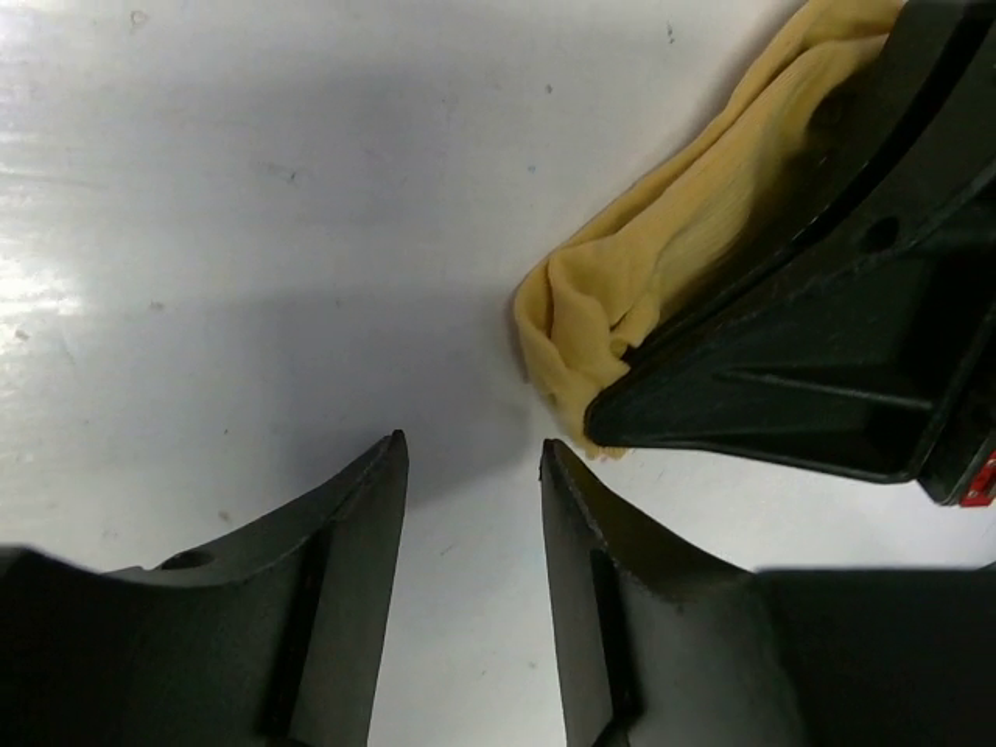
how much do we shift the wrist sideways to center the fingers on the plain tan-yellow sock near (607,287) Answer: right: 3.3 centimeters
how far ahead of the gripper tips is the plain tan-yellow sock near (607,287) along its axis Answer: 3.0 centimeters
